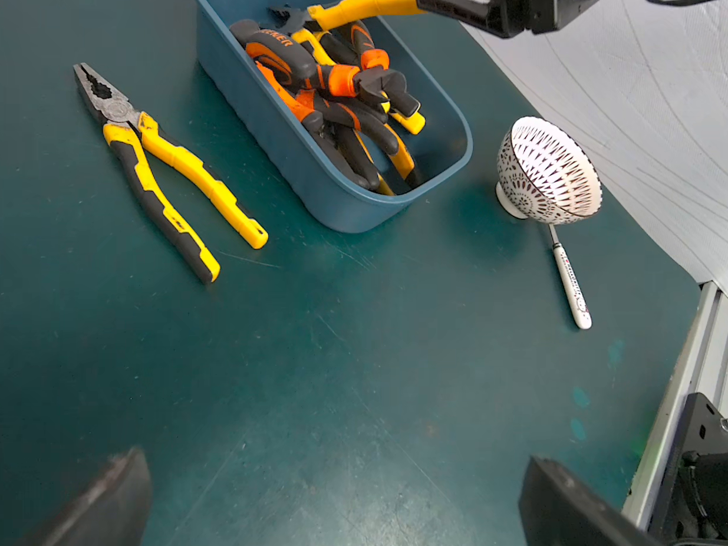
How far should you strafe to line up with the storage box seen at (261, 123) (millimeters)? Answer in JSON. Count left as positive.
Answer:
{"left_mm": 57}
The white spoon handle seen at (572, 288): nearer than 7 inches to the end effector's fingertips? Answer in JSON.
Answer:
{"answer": false}
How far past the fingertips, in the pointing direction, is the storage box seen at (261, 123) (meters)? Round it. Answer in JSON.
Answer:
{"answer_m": 0.25}
